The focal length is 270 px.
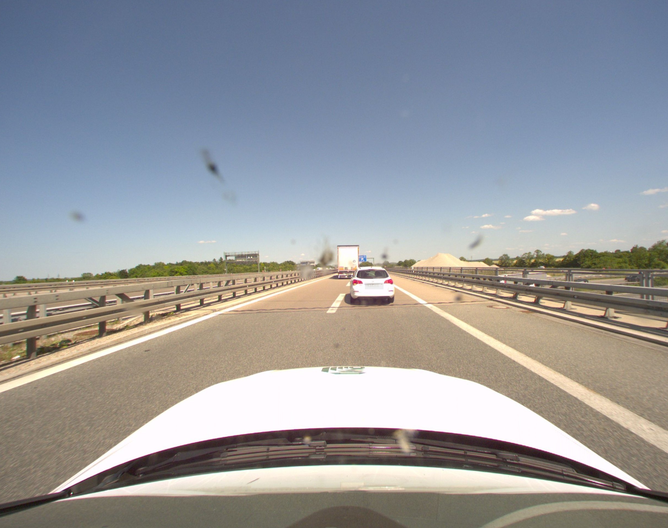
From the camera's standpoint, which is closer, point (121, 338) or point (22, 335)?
point (22, 335)

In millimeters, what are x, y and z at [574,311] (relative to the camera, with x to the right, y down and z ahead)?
(6763, 1318, 7326)

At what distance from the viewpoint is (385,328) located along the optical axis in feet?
20.8

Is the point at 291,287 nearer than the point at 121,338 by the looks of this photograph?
No

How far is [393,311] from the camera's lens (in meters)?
8.73

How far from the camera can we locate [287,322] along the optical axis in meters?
7.36

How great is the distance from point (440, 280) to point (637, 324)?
55.8 ft

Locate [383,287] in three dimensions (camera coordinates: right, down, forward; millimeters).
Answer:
(1777, 834, 9484)

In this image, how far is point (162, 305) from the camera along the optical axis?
7649 mm

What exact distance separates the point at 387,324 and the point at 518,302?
5945 mm

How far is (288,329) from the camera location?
655 centimetres

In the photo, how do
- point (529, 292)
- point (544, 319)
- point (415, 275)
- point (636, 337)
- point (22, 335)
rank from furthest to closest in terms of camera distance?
point (415, 275)
point (529, 292)
point (544, 319)
point (636, 337)
point (22, 335)

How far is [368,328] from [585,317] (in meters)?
5.62

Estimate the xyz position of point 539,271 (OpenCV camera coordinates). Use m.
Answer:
(8.26, 0.29, 10.50)

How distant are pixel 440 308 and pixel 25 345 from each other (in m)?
11.0

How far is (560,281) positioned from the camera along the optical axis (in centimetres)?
803

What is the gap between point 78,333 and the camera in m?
7.02

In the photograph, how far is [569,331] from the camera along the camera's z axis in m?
5.68

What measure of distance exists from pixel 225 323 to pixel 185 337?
152cm

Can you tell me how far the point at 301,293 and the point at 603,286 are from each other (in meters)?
12.1

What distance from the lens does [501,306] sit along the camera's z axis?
912cm

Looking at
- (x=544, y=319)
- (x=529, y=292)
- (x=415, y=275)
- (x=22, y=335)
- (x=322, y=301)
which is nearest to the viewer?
(x=22, y=335)

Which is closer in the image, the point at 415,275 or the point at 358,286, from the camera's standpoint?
the point at 358,286
